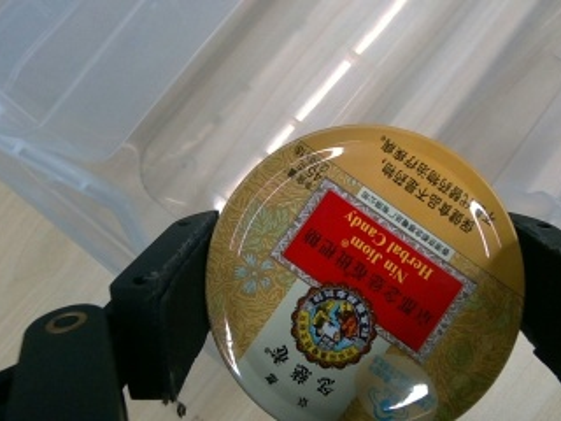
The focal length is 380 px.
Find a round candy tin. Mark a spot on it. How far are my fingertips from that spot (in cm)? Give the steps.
Where the fingertips would meet: pixel (356, 236), depth: about 11.4 cm
Round candy tin: pixel (363, 288), depth: about 7.9 cm
Forward = object depth - fingertip depth = 7.9 - 11.4 = -3.5 cm
Right of the fingertips: about -0.1 cm
Down from the fingertips: about 0.9 cm
Straight-line distance = sqrt(forward^2 + right^2 + down^2) = sqrt((-3.5)^2 + (-0.1)^2 + 0.9^2) = 3.6 cm
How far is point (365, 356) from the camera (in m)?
0.08
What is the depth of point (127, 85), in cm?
23.0
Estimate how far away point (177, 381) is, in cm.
7.2
